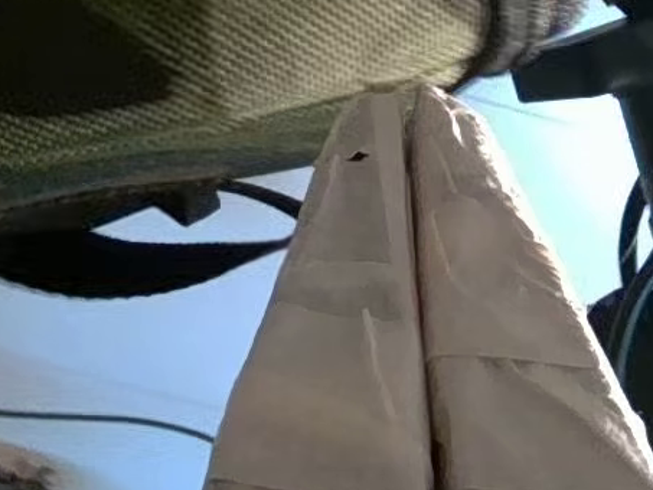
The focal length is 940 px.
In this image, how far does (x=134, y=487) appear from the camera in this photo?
1145 millimetres

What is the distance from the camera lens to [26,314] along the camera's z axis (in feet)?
3.438

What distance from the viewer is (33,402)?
1092 millimetres

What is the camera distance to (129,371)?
1.076m

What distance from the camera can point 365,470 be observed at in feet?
0.259

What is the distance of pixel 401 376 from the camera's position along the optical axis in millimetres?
87

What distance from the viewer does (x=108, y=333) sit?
1.056 metres
